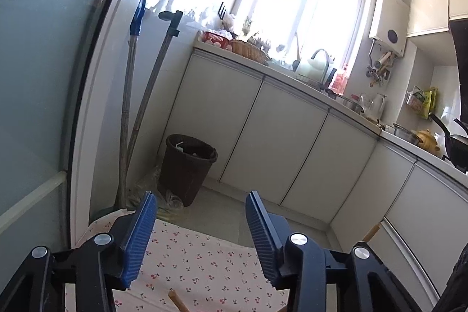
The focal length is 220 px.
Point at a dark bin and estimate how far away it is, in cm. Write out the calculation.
Pixel: (185, 169)
Edge pixels: (163, 159), (204, 179)
Size in pixels = sqrt((204 - 163)^2 + (179 - 159)^2) = 46 px
Physical size ≈ 21.1 cm
Depth = focal length * physical size / size in pixels = 220 * 21.1 / 46 = 100.9 cm
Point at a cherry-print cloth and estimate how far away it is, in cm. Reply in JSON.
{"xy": [217, 276], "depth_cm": 44.3}
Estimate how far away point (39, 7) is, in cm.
14.6
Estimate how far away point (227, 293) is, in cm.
40.3
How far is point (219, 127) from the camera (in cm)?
120.1
